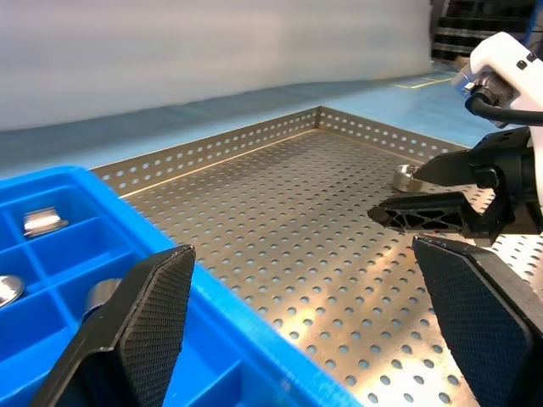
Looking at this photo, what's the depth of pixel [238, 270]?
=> 27.5 centimeters.
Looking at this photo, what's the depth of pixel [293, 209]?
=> 36.0 centimeters.
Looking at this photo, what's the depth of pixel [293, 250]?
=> 30.1 centimeters.
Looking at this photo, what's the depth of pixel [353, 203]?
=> 37.5 centimeters.
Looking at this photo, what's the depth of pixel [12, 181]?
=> 25.6 centimeters.
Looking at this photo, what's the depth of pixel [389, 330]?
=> 23.3 centimeters.
